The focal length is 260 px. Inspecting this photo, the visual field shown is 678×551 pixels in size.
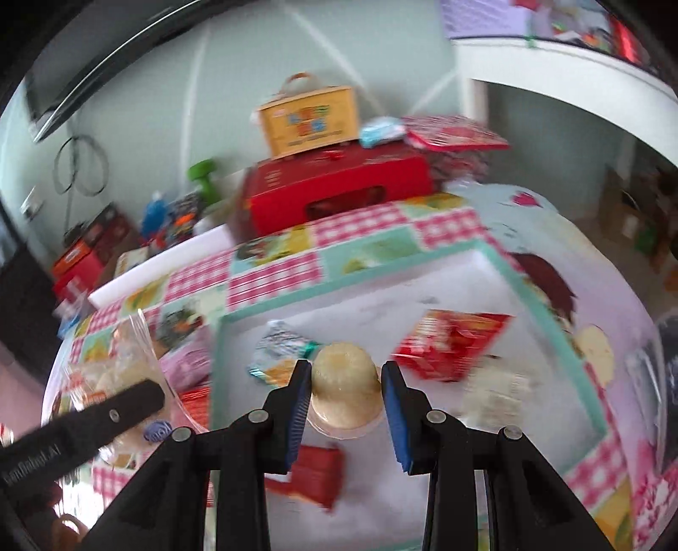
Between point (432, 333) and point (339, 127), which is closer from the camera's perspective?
point (432, 333)

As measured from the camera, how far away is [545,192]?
75.1cm

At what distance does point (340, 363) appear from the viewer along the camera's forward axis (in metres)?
0.11

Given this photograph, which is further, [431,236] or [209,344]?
[431,236]

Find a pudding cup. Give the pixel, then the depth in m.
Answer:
[345,394], 0.106 m

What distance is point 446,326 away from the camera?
161 mm

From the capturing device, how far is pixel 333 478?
14.1cm

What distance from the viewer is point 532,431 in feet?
0.46

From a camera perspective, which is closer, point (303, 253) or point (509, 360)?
point (509, 360)

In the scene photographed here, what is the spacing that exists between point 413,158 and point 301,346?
15.23 inches

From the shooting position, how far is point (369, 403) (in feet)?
0.36

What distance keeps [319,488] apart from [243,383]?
0.13 m

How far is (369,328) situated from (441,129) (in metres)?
0.46

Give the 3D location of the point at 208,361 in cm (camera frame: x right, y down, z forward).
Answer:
(-13.2, 6.1, 22.5)

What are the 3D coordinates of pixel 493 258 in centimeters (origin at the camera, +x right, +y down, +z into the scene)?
(15.3, -4.2, 23.3)

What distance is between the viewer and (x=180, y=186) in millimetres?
560

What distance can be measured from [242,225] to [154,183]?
0.40m

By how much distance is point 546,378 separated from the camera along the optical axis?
0.526 ft
